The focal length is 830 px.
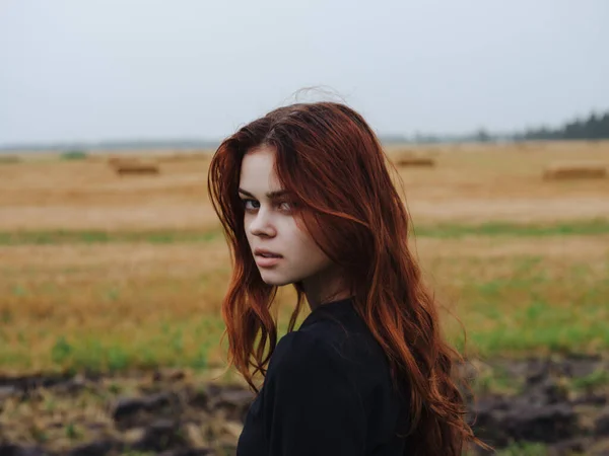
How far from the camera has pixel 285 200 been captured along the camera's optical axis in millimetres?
1693

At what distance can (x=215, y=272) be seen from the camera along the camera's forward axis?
11.4m

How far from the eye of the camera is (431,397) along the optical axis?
177cm

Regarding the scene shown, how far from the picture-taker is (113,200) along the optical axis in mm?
24250

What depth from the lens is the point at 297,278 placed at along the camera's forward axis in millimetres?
1739

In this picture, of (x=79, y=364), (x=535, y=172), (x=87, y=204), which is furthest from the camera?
(x=535, y=172)

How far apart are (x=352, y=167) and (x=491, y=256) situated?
36.8 feet

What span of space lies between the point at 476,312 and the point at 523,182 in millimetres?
19528

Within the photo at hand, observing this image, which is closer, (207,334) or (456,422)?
(456,422)

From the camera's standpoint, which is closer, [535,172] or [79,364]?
[79,364]

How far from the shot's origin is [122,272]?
11.5 m

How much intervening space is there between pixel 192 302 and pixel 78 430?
12.6 ft

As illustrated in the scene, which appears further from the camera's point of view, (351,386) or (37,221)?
(37,221)

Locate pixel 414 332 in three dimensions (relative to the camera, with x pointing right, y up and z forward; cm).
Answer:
(24, -23, 179)

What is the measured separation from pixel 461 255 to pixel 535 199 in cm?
1228

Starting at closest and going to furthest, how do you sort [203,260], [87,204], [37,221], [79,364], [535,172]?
[79,364], [203,260], [37,221], [87,204], [535,172]

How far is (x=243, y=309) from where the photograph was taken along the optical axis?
2.03 meters

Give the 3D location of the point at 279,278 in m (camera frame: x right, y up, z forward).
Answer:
(-0.05, -0.11, 1.74)

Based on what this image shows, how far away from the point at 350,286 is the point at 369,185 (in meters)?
0.22

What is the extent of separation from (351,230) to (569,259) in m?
11.2

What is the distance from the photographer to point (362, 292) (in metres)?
1.74

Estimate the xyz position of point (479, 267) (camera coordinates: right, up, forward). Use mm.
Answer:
(2449, -547, 11562)

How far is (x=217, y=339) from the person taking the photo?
752 cm
